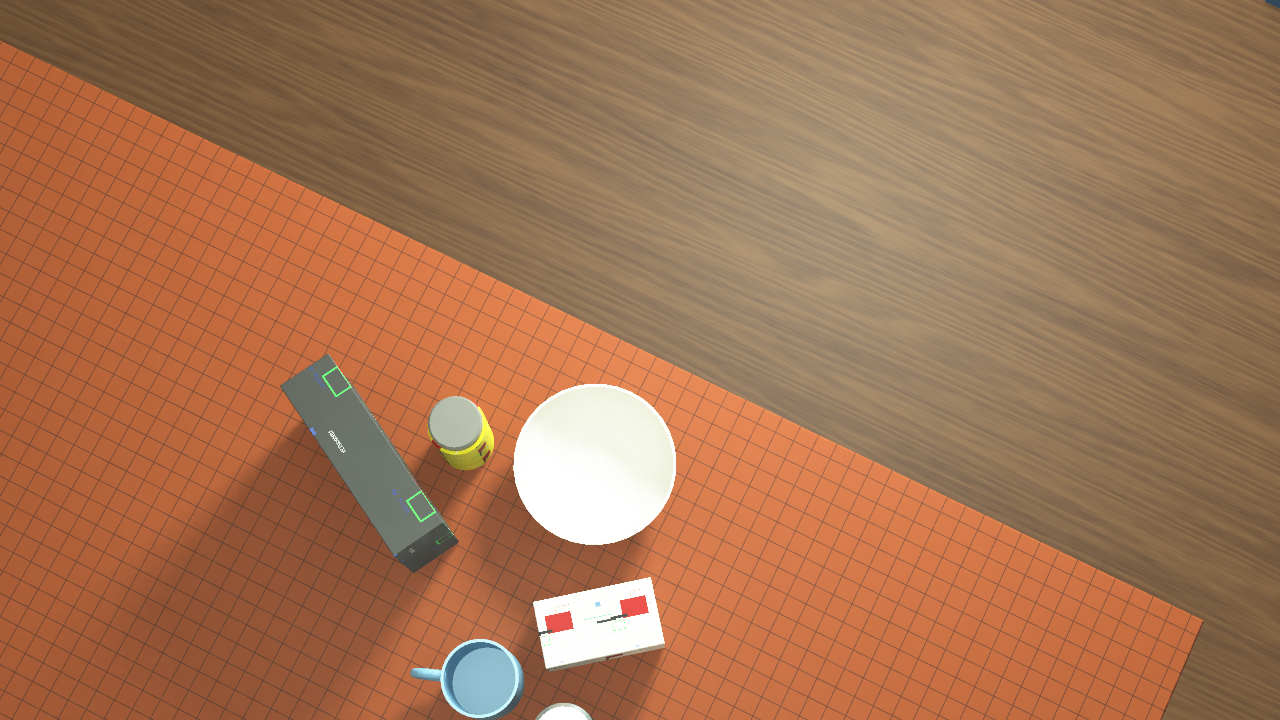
- Guess how far the box near (598, 624) is from the lens.
- 2.01 metres
- Quick one: depth of the mug near (479, 679)?
- 2.06 metres
- What's the depth of pixel (654, 611) in this frame?
- 2.01 metres
